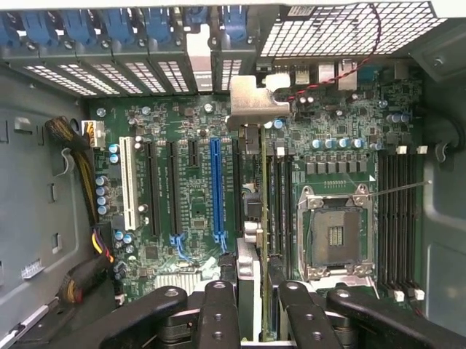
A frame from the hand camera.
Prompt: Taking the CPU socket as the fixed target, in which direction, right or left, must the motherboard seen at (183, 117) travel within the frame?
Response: right

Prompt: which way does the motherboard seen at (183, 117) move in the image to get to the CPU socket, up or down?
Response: down

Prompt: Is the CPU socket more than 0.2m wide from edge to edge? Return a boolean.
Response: false

